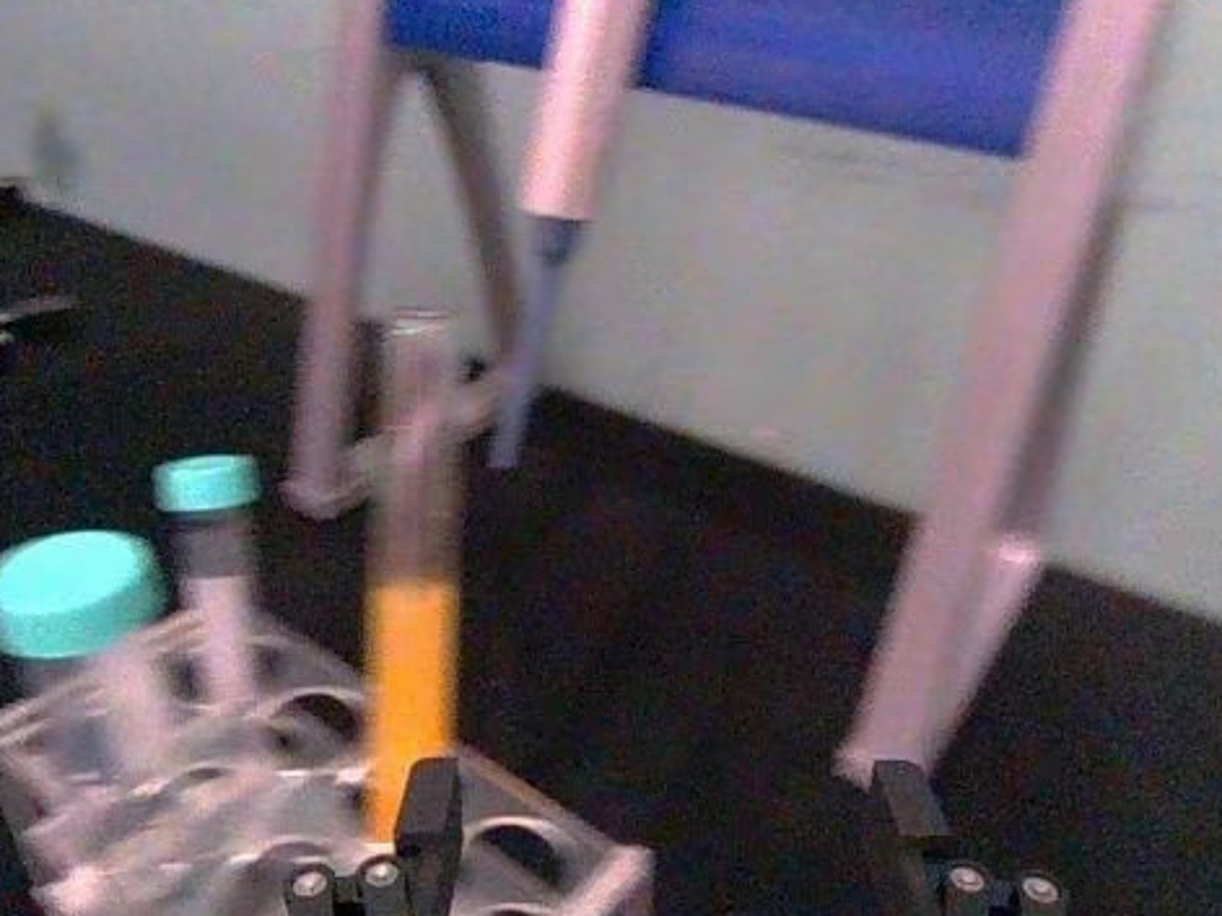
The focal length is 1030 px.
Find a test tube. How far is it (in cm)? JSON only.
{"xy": [413, 504], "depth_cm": 23.6}
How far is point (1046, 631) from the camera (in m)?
0.427
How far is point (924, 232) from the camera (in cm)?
44.4
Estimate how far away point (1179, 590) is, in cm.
44.3
